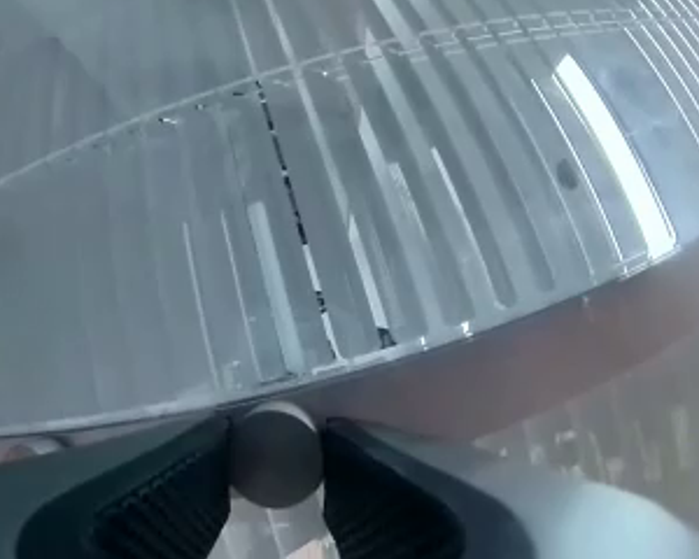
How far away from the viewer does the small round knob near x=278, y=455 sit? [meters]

0.098

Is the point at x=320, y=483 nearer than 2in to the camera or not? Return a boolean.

false

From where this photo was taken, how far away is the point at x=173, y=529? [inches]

2.9

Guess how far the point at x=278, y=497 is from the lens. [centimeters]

9.7

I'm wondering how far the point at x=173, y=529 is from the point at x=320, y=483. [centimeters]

4.3

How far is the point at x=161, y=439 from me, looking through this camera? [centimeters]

7.4

